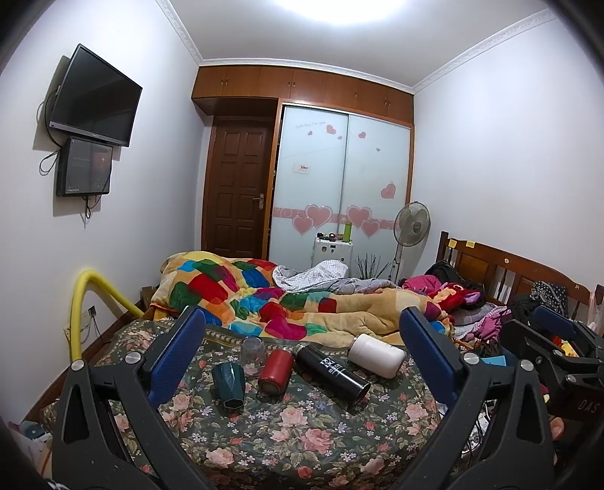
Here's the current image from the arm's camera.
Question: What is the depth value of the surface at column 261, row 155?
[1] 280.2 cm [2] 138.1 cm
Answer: [1]

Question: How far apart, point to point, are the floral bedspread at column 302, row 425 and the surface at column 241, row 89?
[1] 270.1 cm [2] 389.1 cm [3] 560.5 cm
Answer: [1]

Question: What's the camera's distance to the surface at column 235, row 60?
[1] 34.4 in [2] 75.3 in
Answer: [2]

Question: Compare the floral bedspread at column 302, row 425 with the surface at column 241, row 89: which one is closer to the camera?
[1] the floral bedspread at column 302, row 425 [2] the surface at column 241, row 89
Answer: [1]

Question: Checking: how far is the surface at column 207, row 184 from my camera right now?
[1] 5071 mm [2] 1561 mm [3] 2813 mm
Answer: [3]

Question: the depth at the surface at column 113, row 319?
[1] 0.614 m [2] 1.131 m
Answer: [2]

